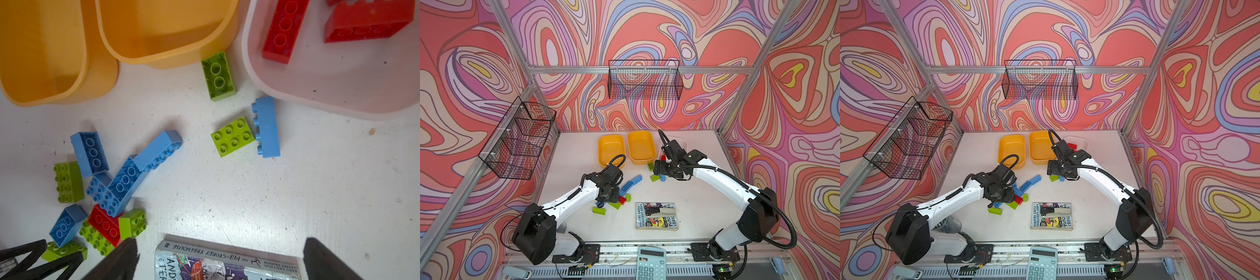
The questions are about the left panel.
[INFO] fingertips to the white container seen at [333, 91] along approach axis: 15 centimetres
[INFO] the white container seen at [333, 91] left/right from fingers: 14 centimetres right
[INFO] vertical TCP jog to the white container seen at [333, 91] in wrist frame: 5 centimetres up
